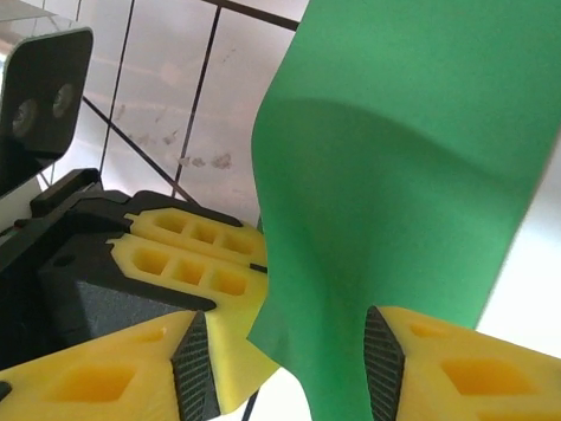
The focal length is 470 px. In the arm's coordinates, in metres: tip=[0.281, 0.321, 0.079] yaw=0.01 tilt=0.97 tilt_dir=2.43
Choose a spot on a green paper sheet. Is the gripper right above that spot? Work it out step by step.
Green paper sheet: at (420, 94)
Where the gripper would land: (453, 291)
Gap right in the image: about -0.006 m
Gap up in the image: about 0.061 m
Image right, in the arm's axes = (cos(yaw), sin(yaw)) = (cos(0.01), sin(0.01)) = (1.000, 0.010)
Image up, in the arm's axes = (-sin(yaw), cos(yaw)) = (-0.010, 1.000)
Move = gap right * image right + gap up * image up = -0.006 * (1.000, 0.010) + 0.061 * (-0.010, 1.000) = (-0.007, 0.061) m
Target = tip + move = (0.281, 0.321) + (-0.007, 0.061) = (0.274, 0.382) m
Length of the move = sqrt((-0.007)^2 + 0.061^2) = 0.061 m
Lined up (within 0.02 m)? 0.061 >= 0.02, so no
